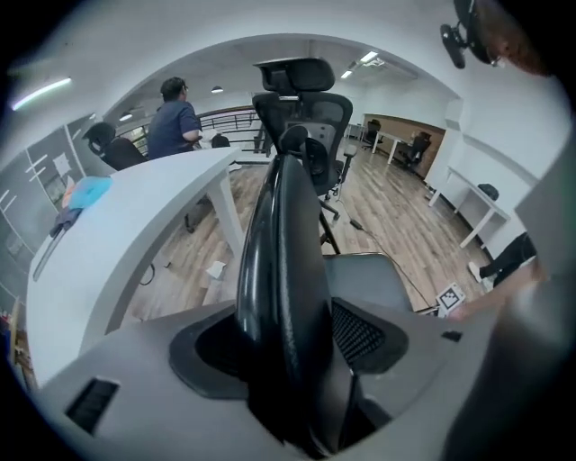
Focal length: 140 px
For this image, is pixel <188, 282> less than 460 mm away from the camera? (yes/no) No
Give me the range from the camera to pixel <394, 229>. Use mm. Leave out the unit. 1253
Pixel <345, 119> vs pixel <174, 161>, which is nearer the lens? pixel <174, 161>
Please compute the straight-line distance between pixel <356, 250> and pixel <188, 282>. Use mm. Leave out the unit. 1305
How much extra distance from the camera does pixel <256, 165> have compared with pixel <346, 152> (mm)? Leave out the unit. 1373
